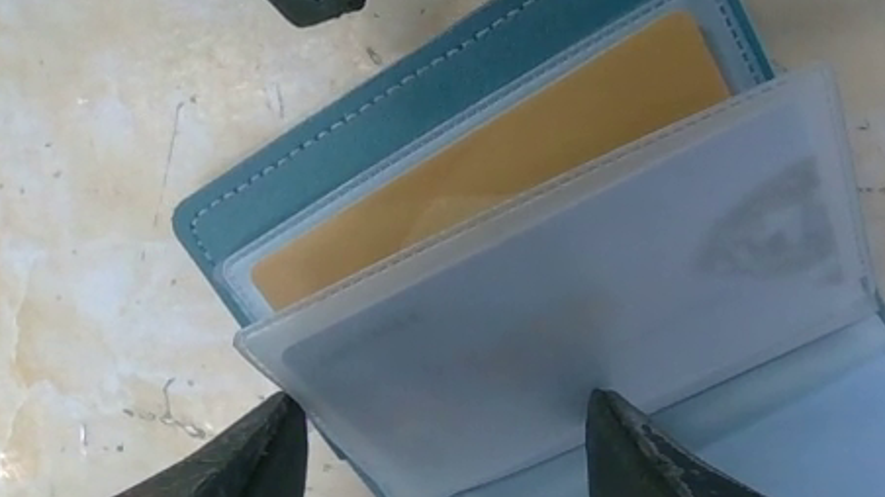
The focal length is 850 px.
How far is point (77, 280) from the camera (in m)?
0.17
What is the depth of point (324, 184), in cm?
14.9
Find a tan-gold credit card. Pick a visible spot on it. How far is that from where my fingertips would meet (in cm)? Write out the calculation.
Where the fingertips would meet: at (446, 409), depth ≈ 14.9 cm
Tan-gold credit card: at (649, 81), depth ≈ 13.5 cm
Forward = object depth - fingertip depth = 13.5 - 14.9 = -1.4 cm
Right of the fingertips ≈ 3.3 cm
Down from the fingertips ≈ -5.4 cm
Straight-line distance = sqrt(forward^2 + right^2 + down^2) = sqrt((-1.4)^2 + 3.3^2 + (-5.4)^2) = 6.5 cm
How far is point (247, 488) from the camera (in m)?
0.11
